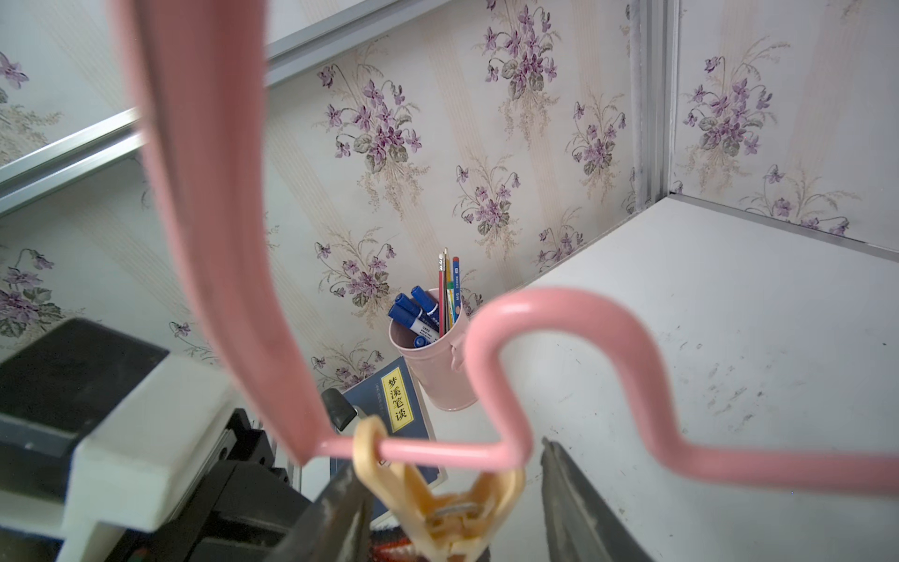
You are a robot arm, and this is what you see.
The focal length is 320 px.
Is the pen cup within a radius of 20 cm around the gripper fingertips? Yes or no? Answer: No
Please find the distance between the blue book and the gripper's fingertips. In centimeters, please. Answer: 37.7
